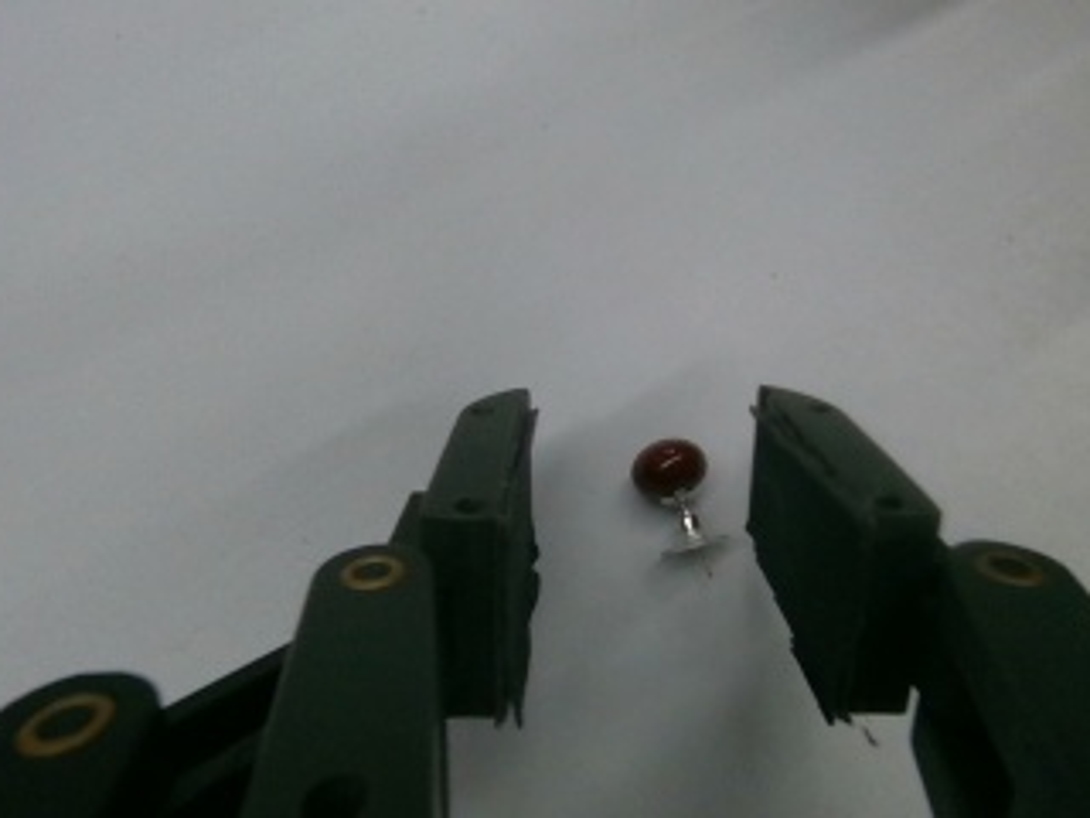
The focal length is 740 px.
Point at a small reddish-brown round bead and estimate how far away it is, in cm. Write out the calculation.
Pixel: (669, 468)
Endpoints: (635, 468), (706, 468)
Apparent size = 706 - 635 = 71 px
Physical size ≈ 1.1 cm
Distance from the camera = focal length · physical size / apparent size = 740 · 1.1 / 71 = 11.5 cm
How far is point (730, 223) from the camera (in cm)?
13.8
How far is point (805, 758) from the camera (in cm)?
10.3
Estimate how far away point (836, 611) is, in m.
0.075
